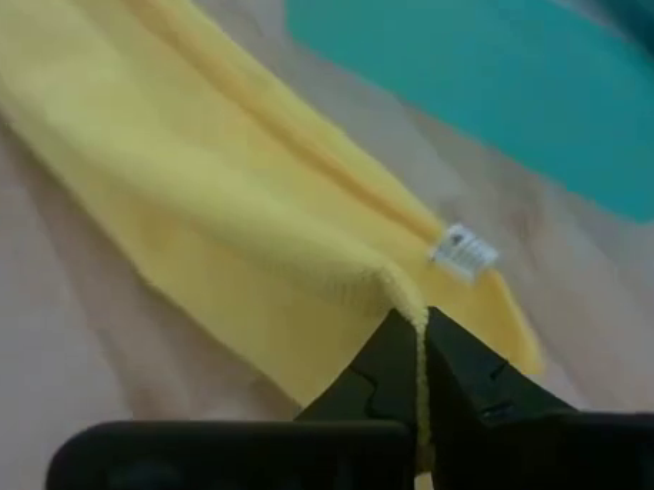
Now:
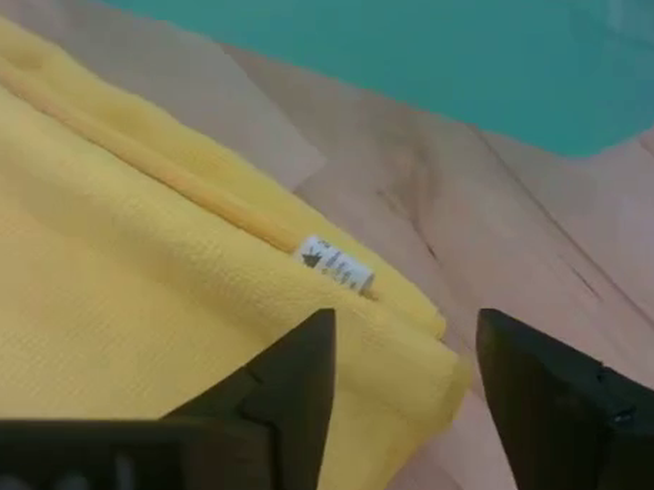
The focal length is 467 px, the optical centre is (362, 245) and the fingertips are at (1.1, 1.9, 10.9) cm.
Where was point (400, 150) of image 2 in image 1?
[518, 196]
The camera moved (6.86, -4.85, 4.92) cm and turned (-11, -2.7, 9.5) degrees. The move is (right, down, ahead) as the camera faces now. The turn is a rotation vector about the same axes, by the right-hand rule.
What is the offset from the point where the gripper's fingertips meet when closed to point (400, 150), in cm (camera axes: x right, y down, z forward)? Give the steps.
Same point in image 1: (518, 196)
Lens distortion: small
Corrected for the turn = (518, 196) rotated by (11, 2.7, -9.5) degrees = (532, 72)
Shift in x = 532 - 400 = 132 px
Pixels from centre = 532 - 362 = 170 px
Depth = (focal length * move right - pixels from centre * move ahead) / shift = (467 * 6.86 - 170 * 4.92) / 132 = (3203.62 - 836.4) / 132 = 2367.22 / 132 = 17.9 cm
Right of the camera = (x - centre x) * depth / focal length = (400 - 362) * 17.9 / 467 = 1.5 cm
Down from the camera = (y - centre y) * depth / focal length = (150 - 245) * 17.9 / 467 = -3.6 cm
From the fingertips = (right, down, depth) - fingertips = (1.5, -3.6, 17.9) - (1.1, 1.9, 10.9) = (0.4, -5.5, 7.0) cm
Between the fingers? no
